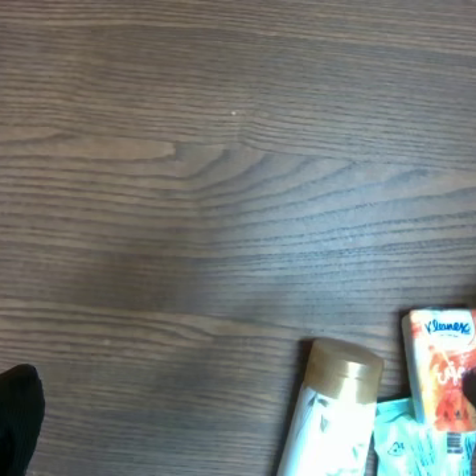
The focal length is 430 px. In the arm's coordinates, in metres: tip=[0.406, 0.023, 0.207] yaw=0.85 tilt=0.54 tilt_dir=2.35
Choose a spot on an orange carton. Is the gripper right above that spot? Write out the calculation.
Orange carton: pixel (450, 348)
Where the gripper would land: (246, 311)
Gap right in the picture ~ 0.133 m
Gap up in the picture ~ -0.021 m
Picture right, in the arm's axes = (cos(yaw), sin(yaw)) = (cos(0.85), sin(0.85)) = (0.660, 0.751)
Picture up, in the arm's axes = (-sin(yaw), cos(yaw)) = (-0.751, 0.660)
Move = gap right * picture right + gap up * picture up = 0.133 * (0.660, 0.751) + (-0.021) * (-0.751, 0.660) = (0.104, 0.086) m
Goal = tip + move = (0.406, 0.023) + (0.104, 0.086) = (0.510, 0.109) m
Length of the move = sqrt(0.104**2 + 0.086**2) = 0.135 m
Lined up (within 0.02 m)? 0.135 >= 0.02, so no
